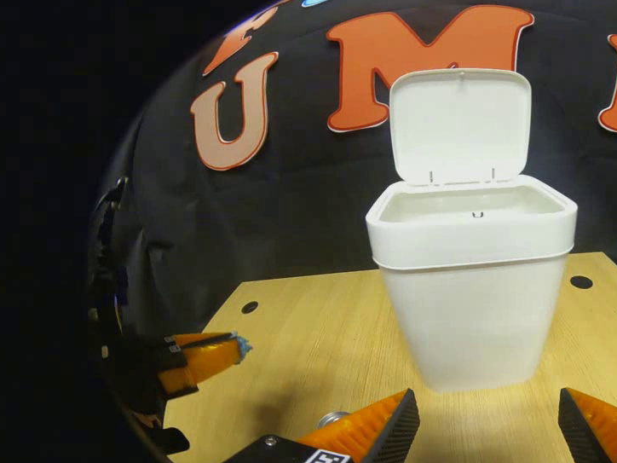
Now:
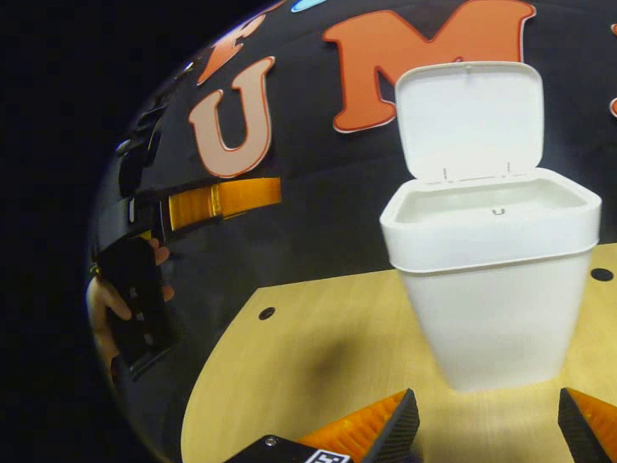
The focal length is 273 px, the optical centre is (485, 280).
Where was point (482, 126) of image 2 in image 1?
[472, 132]
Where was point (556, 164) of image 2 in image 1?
[540, 171]
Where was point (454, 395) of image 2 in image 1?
[431, 395]
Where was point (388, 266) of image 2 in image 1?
[371, 265]
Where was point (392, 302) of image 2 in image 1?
[373, 301]
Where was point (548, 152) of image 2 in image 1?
[532, 159]
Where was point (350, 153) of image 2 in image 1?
[342, 152]
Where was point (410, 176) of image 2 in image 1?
[397, 177]
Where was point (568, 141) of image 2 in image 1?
[554, 149]
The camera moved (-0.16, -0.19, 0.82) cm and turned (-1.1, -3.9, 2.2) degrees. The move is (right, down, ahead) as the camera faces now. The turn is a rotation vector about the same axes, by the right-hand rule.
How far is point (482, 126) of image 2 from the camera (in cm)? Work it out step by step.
Match in image 1: (472, 132)
Lens distortion: too large to triangulate
Estimated depth ≈ 33.3 cm
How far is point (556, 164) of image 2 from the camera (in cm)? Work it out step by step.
Match in image 1: (540, 171)
Lens distortion: too large to triangulate
Estimated depth ≈ 48.4 cm
